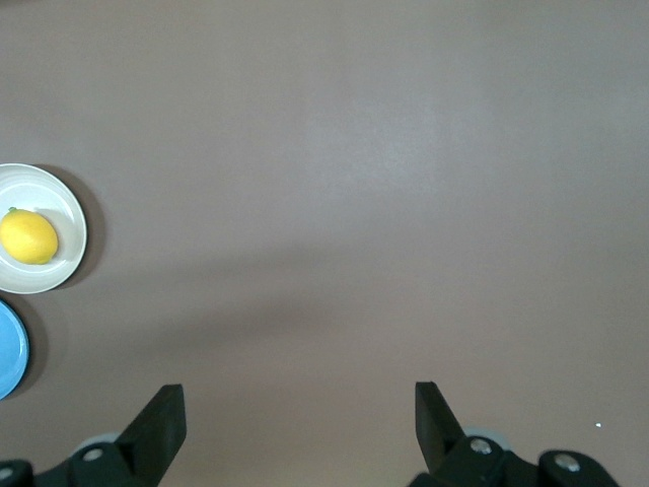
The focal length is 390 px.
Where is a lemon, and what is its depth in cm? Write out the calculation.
Pixel: (28, 236)
Edge pixels: (10, 255), (46, 219)
Size in pixels = sqrt((46 - 10)^2 + (255 - 219)^2) = 51 px
Real size ≈ 6.9 cm
Depth = focal length * real size / size in pixels = 390 * 6.9 / 51 = 52.8 cm
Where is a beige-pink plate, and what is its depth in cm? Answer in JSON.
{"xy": [67, 202], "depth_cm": 59.2}
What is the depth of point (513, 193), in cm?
60.7
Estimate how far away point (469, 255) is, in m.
0.618
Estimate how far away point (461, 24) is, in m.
0.579
